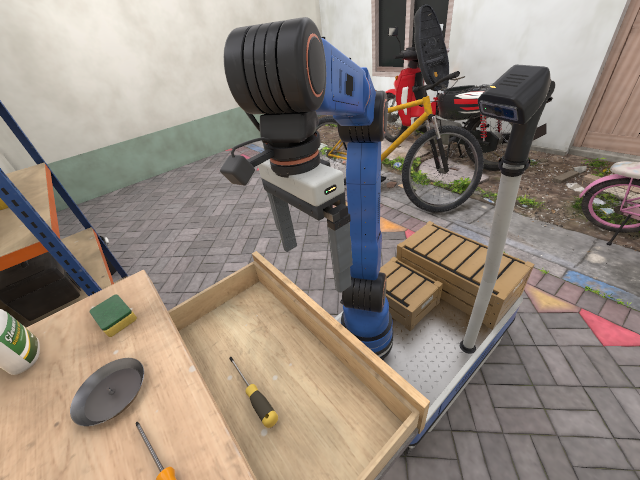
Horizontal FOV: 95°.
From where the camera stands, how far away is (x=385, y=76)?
157.29 inches

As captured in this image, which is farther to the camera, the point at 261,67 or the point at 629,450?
the point at 629,450

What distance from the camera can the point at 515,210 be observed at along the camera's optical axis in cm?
228.9

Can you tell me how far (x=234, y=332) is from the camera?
2.697 ft

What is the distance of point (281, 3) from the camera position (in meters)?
3.938

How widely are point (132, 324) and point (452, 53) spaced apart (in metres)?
3.885

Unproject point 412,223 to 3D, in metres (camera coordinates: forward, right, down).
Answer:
(2.321, 0.730, -0.130)

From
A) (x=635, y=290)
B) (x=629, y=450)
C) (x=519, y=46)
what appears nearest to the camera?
(x=629, y=450)

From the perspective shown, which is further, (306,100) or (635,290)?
(635,290)

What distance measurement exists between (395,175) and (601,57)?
1836mm

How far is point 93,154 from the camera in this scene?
331.1 cm

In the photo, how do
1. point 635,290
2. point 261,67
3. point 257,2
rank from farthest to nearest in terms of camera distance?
point 257,2, point 635,290, point 261,67

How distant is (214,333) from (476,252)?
1.139 m

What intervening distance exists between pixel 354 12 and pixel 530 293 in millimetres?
4073

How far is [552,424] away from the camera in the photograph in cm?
116.8

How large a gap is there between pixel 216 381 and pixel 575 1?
3622 millimetres

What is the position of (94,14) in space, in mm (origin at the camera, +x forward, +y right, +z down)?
(2881, -2209, -2209)

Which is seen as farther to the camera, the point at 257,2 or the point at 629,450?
the point at 257,2

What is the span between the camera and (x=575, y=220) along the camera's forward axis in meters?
2.109

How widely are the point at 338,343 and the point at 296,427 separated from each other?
0.618ft

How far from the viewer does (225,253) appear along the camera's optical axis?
7.589 feet

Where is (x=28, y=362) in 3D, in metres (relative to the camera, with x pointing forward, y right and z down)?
(0.612, -0.607, 0.255)

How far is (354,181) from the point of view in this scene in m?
0.805
